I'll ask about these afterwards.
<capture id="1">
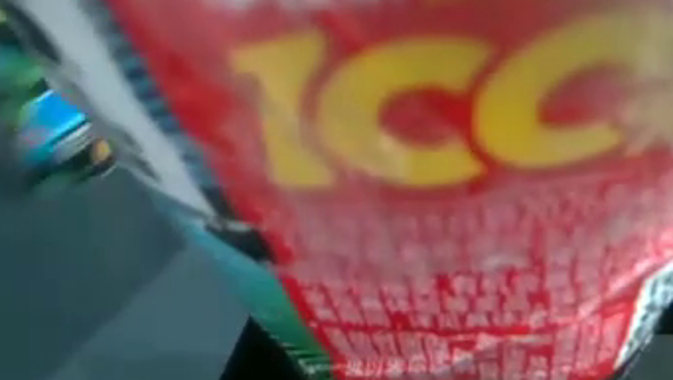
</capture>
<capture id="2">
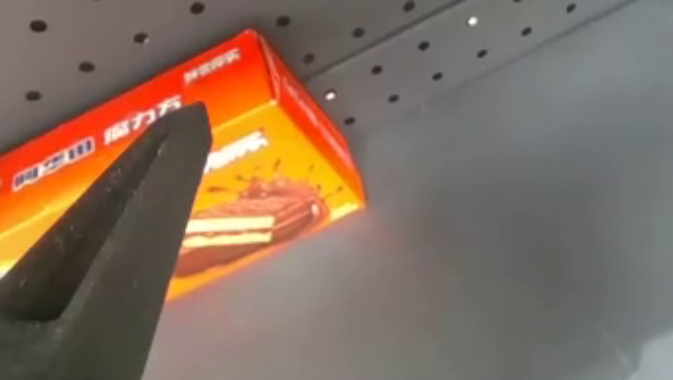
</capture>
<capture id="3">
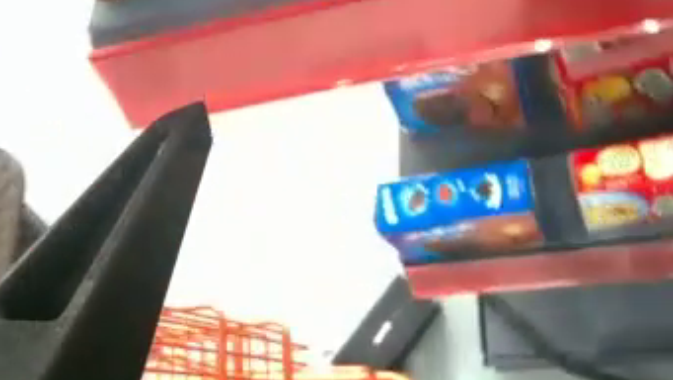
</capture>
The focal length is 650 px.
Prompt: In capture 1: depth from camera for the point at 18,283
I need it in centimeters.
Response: The depth of the point at 18,283 is 35.4 centimeters.

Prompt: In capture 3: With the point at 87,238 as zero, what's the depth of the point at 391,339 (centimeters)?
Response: The depth gap between the point at 87,238 and the farther point at 391,339 is 101.1 centimeters.

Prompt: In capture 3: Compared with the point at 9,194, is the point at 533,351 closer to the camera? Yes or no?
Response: No

